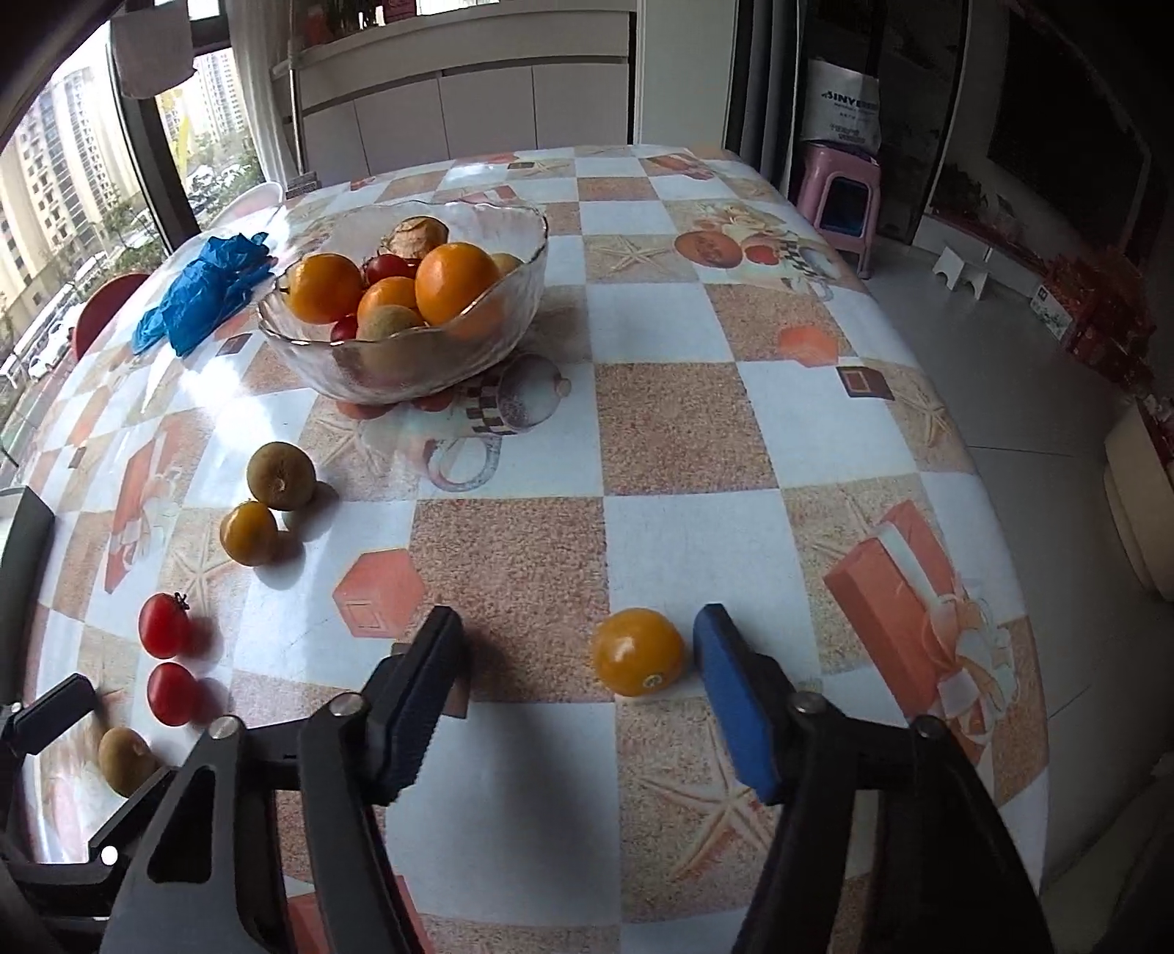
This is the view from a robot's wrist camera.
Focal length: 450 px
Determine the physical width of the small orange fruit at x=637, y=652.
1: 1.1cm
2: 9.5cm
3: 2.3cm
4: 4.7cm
3

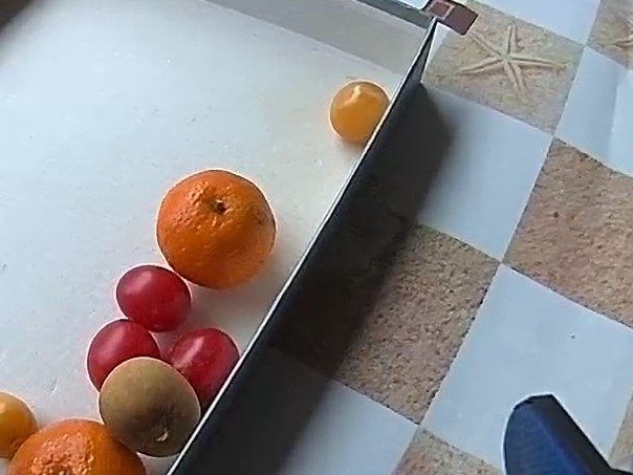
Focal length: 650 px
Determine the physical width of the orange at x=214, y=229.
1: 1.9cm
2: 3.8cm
2

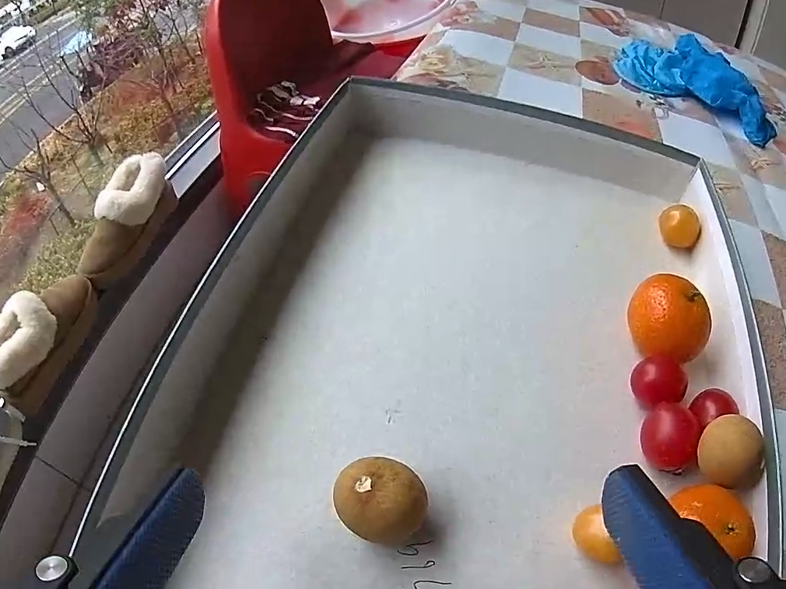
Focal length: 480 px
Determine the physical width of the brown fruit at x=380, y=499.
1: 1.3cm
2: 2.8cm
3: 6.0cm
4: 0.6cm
2

